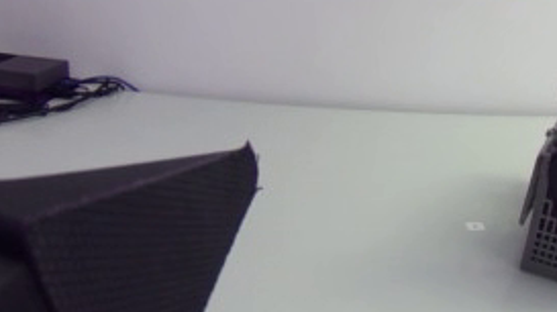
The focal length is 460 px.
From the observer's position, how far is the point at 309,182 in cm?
55.2

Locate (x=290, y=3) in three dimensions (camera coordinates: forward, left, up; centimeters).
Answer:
(75.9, -1.6, 25.8)

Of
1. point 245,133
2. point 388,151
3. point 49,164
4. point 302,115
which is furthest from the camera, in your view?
point 302,115

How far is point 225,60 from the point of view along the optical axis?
32.23 inches

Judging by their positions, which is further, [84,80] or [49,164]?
[84,80]

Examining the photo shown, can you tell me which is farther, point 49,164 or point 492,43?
point 492,43

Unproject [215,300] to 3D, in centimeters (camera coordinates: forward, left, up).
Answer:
(36.2, 5.5, -11.8)

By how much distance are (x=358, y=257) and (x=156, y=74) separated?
58.3 centimetres

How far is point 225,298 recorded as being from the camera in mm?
365

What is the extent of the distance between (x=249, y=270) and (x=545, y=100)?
658 millimetres

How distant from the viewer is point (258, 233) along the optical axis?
455mm

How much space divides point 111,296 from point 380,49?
0.757m

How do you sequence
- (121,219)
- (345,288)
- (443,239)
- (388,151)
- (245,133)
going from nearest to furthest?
(121,219) → (345,288) → (443,239) → (388,151) → (245,133)

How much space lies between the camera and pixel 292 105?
834 millimetres

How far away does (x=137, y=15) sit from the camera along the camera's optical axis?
0.813 metres

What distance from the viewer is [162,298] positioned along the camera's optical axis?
2.98 inches

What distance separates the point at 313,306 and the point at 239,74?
21.49 inches

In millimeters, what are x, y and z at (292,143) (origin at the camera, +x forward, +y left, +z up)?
(664, -20, 17)

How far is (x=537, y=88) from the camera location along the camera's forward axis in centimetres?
74.8

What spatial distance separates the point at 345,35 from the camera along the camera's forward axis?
766 millimetres

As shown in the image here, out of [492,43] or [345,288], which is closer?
[345,288]

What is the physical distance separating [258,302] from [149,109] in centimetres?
49.7

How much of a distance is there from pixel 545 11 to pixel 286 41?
0.471m
